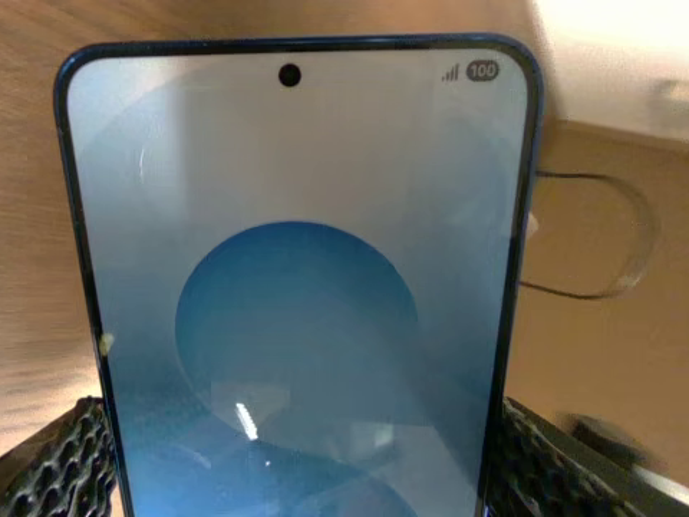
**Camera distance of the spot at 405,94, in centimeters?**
6.9 centimeters

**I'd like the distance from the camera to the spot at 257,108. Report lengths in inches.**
2.7 inches

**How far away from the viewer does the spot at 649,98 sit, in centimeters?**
65.8 centimeters

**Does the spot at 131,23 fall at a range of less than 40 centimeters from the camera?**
yep

